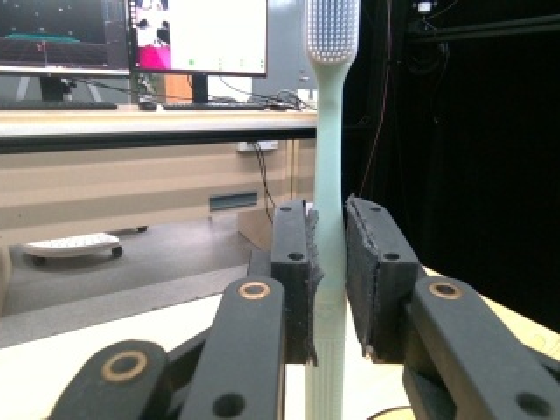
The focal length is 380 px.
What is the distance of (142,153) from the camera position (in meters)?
1.39

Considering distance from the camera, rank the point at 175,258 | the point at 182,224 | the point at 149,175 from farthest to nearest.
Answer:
the point at 182,224, the point at 175,258, the point at 149,175

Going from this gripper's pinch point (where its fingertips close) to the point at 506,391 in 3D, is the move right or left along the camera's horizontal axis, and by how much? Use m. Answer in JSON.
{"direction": "right", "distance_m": 0.017}

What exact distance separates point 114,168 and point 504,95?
132.1 centimetres

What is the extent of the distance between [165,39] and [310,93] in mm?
812

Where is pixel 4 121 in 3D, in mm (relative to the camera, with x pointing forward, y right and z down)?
(1117, -808, -259)

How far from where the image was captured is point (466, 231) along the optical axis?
1.34 m

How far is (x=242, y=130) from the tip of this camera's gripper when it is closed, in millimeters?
1136

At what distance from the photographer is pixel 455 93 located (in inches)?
51.73

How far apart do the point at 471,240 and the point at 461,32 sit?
0.69 m

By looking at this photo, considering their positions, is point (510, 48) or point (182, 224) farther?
point (182, 224)

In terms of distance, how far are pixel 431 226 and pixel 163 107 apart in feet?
3.91

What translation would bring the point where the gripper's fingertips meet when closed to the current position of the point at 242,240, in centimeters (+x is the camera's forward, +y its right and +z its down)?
(207.7, -22.7, 17.0)

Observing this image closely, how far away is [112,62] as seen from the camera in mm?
1604

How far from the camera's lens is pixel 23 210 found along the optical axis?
1276mm

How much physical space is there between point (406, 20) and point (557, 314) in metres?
1.06

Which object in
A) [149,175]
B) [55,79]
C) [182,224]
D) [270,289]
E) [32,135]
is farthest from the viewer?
[182,224]

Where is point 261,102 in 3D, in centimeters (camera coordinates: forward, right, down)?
(184.9, -8.8, -52.5)

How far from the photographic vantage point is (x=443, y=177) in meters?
1.41

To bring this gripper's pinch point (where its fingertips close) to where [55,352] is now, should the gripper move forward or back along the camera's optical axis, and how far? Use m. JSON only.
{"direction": "forward", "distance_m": 0.257}

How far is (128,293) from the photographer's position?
5.313 ft

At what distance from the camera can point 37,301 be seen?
5.065 ft

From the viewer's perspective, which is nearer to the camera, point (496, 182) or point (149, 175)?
point (496, 182)

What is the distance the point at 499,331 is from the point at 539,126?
1259 millimetres

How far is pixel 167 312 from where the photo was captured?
1.441 ft

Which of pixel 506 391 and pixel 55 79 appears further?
pixel 55 79

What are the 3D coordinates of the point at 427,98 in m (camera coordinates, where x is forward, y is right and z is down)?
(1.410, 0.557, -0.419)
